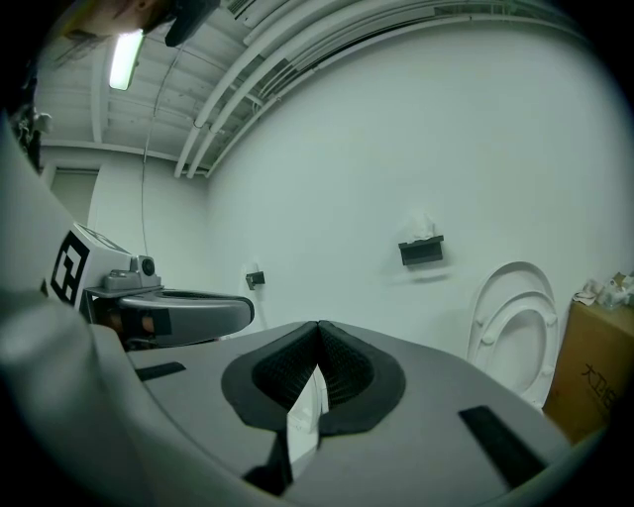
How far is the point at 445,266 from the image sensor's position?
0.52m

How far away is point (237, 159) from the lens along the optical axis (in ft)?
4.57

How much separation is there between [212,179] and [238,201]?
1.02 meters

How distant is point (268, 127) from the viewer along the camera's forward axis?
3.613 ft

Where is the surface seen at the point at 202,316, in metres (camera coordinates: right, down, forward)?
(-0.086, 0.049, 0.090)

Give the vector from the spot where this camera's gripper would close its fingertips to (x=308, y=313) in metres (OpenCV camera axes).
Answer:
(-0.057, 0.358, 0.826)

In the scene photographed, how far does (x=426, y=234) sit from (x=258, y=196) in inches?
47.34

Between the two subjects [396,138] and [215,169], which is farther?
[215,169]

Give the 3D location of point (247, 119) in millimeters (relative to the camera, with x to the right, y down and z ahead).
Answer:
(-869, -1602, 1375)

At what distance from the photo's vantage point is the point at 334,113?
758 millimetres

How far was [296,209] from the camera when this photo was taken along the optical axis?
0.94m

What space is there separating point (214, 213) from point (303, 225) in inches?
61.21

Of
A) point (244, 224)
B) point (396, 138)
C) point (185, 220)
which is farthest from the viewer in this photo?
point (185, 220)

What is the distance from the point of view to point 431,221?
1.803 feet

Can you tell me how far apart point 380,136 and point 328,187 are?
0.40 meters

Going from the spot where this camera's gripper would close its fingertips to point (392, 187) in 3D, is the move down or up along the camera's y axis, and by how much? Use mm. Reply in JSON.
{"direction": "up", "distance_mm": 348}

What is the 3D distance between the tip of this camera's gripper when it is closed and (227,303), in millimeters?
68

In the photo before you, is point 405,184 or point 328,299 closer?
point 405,184

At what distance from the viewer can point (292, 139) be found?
945 mm

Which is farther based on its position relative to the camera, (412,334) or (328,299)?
(328,299)

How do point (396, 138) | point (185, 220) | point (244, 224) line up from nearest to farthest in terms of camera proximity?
1. point (396, 138)
2. point (244, 224)
3. point (185, 220)

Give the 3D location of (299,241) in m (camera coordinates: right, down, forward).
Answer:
(-0.119, -0.059, 0.940)

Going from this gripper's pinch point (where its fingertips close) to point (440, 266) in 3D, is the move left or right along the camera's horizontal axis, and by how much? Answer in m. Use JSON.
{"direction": "right", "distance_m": 0.530}

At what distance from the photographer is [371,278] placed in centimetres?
70.4

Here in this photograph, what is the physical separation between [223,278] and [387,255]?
1.80m

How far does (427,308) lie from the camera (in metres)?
0.56

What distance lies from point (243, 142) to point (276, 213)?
1.11 metres
